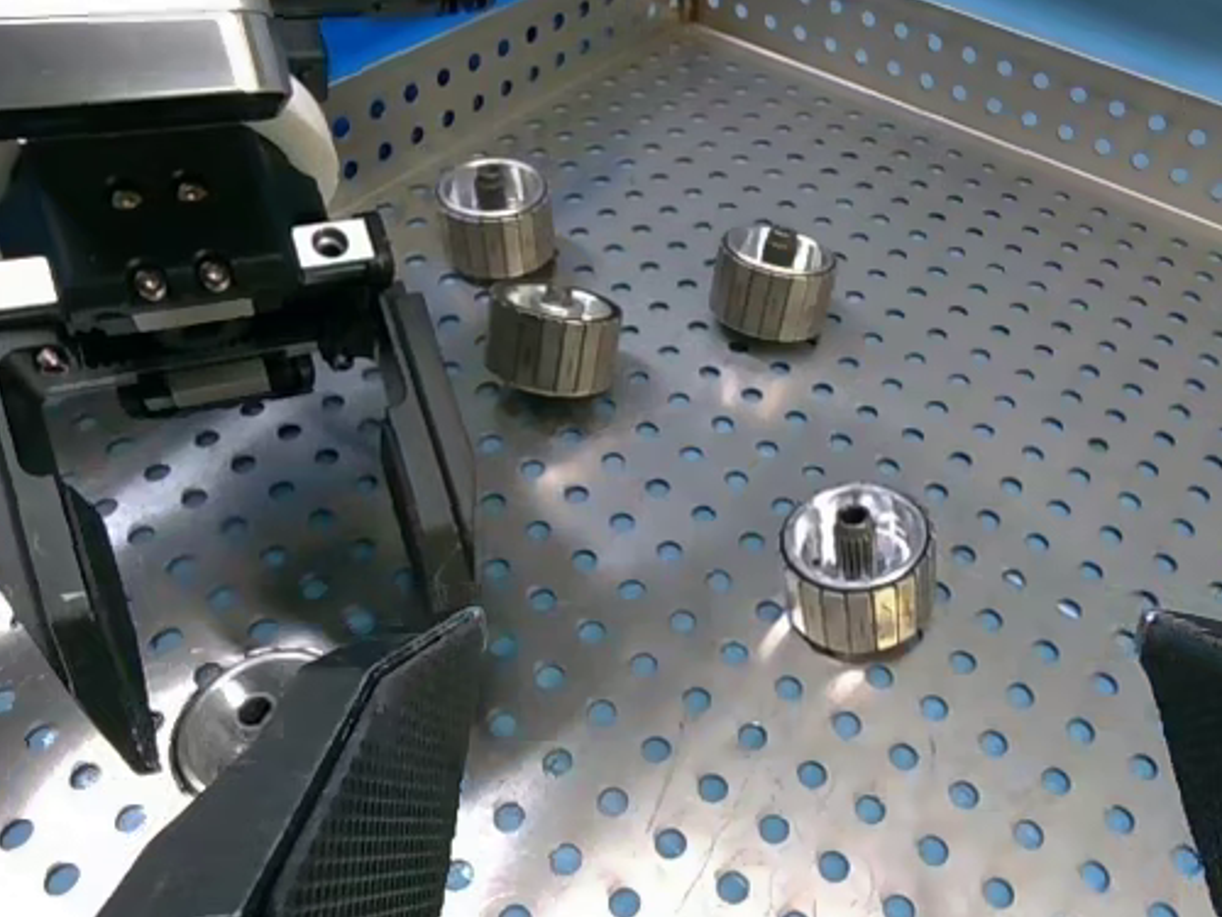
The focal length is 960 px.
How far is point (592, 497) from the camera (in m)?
0.254
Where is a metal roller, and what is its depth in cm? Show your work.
Pixel: (771, 294)
Edges: (714, 271), (828, 296)
Size in pixels = √((828 - 714)² + (296 - 271)²) = 117 px
Real size ≈ 3.5 cm
Depth = focal length · real size / size in pixels = 960 · 3.5 / 117 = 28.7 cm
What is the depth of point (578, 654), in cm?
22.4
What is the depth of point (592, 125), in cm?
36.7
